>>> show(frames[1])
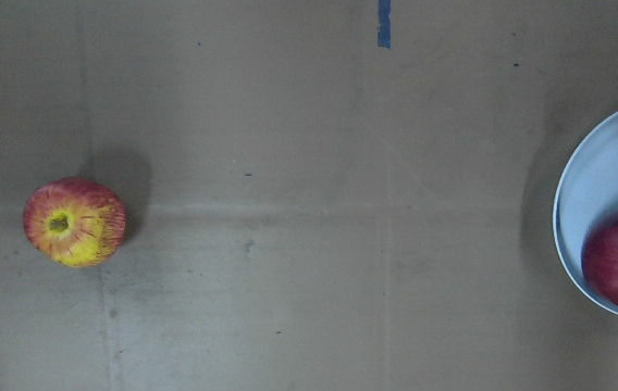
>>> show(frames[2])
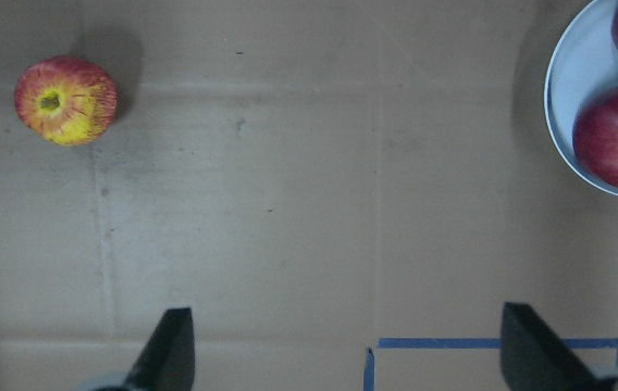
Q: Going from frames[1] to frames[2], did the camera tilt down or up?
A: down
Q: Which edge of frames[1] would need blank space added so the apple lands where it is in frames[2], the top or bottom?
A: bottom
